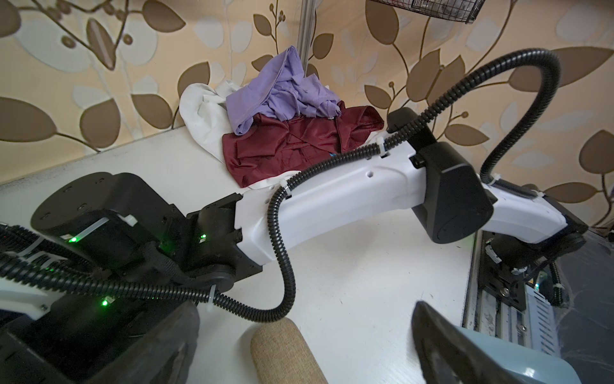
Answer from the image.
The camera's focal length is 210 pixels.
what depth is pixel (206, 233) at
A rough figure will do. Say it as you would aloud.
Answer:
Twenty-one centimetres.
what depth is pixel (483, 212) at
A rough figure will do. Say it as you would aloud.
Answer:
Nineteen centimetres.
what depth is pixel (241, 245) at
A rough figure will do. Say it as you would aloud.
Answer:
Nineteen centimetres.
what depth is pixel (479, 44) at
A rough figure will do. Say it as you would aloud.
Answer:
Fifty-four centimetres.
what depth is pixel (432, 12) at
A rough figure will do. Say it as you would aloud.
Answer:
Fifty-four centimetres.
